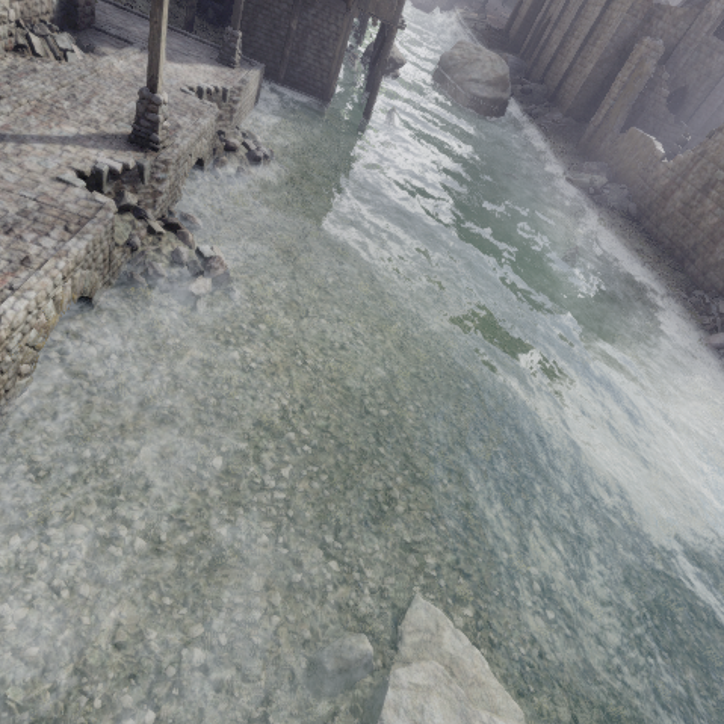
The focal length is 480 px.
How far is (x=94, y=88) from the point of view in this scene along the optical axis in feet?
46.0

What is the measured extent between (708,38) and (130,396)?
47.7 meters

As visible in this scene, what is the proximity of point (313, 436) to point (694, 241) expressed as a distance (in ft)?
83.0

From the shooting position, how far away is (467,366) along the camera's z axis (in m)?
14.7

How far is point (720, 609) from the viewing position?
37.1ft

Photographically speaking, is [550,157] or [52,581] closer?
[52,581]

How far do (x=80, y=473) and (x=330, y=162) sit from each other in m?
18.1

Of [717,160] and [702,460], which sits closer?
[702,460]

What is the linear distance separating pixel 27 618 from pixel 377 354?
9.49m

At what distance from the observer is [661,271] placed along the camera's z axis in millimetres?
25795

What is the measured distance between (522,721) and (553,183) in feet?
104

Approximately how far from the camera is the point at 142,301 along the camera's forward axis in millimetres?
10865

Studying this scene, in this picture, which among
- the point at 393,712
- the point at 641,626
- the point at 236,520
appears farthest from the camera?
the point at 641,626

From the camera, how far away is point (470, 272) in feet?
64.0

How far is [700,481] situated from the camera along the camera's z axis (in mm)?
14756

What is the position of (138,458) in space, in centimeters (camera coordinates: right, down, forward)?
(-392, 170, 821)

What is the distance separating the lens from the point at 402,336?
14.5 m

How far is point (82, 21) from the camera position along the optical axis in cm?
1687

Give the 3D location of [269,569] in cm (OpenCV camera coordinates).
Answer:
(-155, 348, 785)

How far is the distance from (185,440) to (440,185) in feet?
69.9

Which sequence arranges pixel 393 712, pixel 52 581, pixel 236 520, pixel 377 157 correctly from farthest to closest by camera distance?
pixel 377 157 → pixel 236 520 → pixel 393 712 → pixel 52 581

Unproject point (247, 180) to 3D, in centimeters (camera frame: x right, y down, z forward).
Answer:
(-408, -634, 1722)

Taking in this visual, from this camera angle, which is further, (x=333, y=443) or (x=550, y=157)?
(x=550, y=157)
